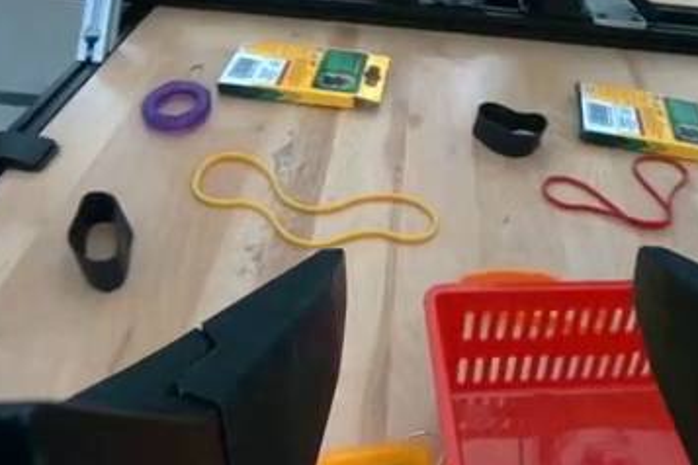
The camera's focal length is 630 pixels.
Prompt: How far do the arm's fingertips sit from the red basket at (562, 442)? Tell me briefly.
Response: approx 18.6 cm

